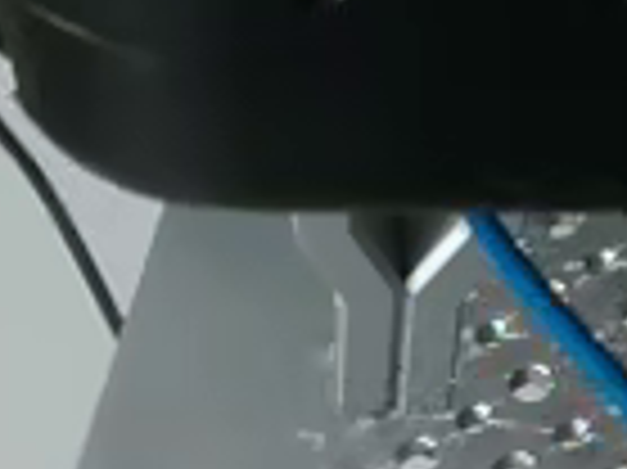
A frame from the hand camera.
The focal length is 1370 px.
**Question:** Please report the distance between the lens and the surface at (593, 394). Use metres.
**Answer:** 0.282 metres.

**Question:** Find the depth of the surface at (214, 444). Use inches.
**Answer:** 11.4 inches.

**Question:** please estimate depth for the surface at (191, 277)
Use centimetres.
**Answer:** 31.2 centimetres.

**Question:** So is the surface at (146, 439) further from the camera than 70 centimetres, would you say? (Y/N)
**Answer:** N.

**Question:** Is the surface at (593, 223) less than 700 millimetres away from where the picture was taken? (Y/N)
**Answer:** Y.

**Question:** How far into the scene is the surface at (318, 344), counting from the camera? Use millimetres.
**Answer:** 298 millimetres.

